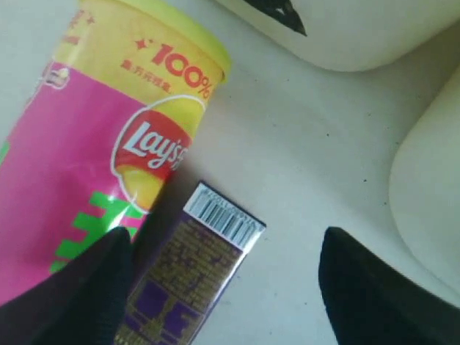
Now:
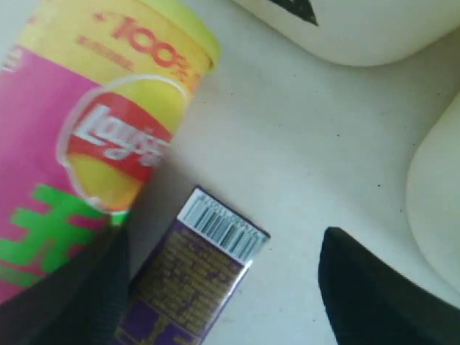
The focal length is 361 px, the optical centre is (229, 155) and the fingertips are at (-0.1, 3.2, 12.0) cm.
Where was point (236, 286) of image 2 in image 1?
[236, 270]
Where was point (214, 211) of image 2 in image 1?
[216, 203]
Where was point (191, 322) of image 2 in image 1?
[196, 301]
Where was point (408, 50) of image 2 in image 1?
[395, 55]
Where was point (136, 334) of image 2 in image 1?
[147, 312]
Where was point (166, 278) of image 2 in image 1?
[174, 263]
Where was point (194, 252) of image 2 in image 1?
[198, 240]
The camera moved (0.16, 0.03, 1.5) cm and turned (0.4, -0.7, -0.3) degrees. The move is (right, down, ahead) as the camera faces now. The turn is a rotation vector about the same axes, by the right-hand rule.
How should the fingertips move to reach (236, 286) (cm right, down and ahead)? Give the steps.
In image 1: (236, 270)
Lens distortion: small
With the camera's turn undone = (236, 270) rotated by (-0.4, 0.7, 0.3) degrees = (240, 273)
Disparity in y = 273 − 286 = -13 px
Pixels from centre = 273 − 155 = 118 px
Depth = (focal length × move down − pixels from centre × move ahead) ÷ disparity = (361 × 0.03 − 118 × 1.5) ÷ (-13) = (10.83 − 177) ÷ (-13) = -166.17 ÷ (-13) = 12.8 cm
Right of the camera = (x − centre x) × depth ÷ focal length = (236 − 229) × 12.8 ÷ 361 = 0.2 cm
Down from the camera = (y − centre y) × depth ÷ focal length = (286 − 155) × 12.8 ÷ 361 = 4.6 cm
Offset = (right, down, depth) − fingertips = (0.2, 4.6, 12.8) − (-0.1, 3.2, 12.0) = (0.3, 1.4, 0.8) cm
Between the fingers? maybe
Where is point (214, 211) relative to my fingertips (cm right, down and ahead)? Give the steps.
In image 1: (216, 203)
Lens distortion: small
With the camera's turn undone = (216, 203) rotated by (-0.4, 0.7, 0.3) degrees = (220, 205)
Disparity in x = 220 − 214 = 6 px, too small to triangulate
Estimated depth ≈ 12.1 cm
Right of the camera = (x − centre x) × depth ÷ focal length = (214 − 229) × 12.1 ÷ 361 = -0.5 cm
Down from the camera = (y − centre y) × depth ÷ focal length = (211 − 155) × 12.1 ÷ 361 = 1.9 cm
Offset = (right, down, depth) − fingertips = (-0.5, 1.9, 12.1) − (-0.1, 3.2, 12.0) = (-0.4, -1.3, 0.1) cm
Between the fingers? maybe
